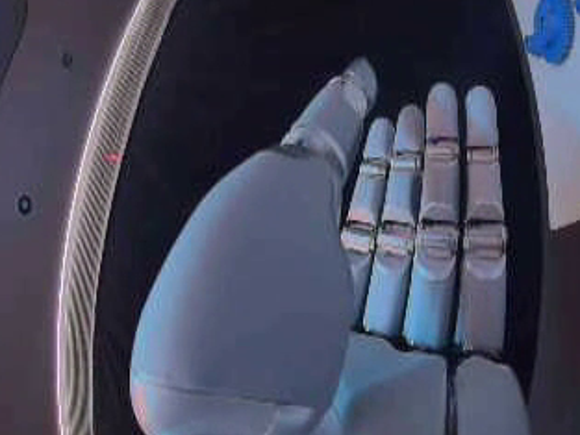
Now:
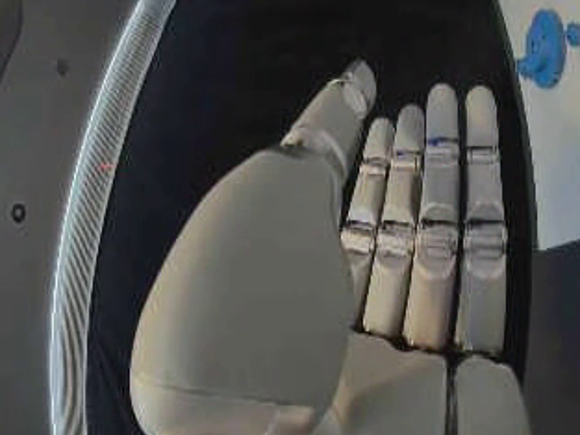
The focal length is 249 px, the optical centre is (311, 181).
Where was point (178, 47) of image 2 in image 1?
[183, 39]
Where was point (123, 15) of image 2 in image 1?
[127, 8]
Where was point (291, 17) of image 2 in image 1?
[296, 6]
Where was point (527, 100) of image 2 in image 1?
[536, 77]
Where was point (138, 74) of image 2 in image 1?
[142, 68]
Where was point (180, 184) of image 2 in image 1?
[186, 174]
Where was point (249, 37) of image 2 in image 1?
[254, 27]
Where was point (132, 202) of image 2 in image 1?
[138, 194]
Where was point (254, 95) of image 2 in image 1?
[260, 84]
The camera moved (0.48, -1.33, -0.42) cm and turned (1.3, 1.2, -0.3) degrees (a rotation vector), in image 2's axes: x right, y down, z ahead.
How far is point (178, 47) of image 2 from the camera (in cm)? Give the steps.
Match in image 1: (183, 39)
Lens distortion: too large to triangulate
Depth by eye ≈ 128.3 cm
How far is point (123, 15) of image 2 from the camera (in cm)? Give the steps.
Match in image 1: (127, 8)
Lens distortion: too large to triangulate
Depth by eye ≈ 130.2 cm
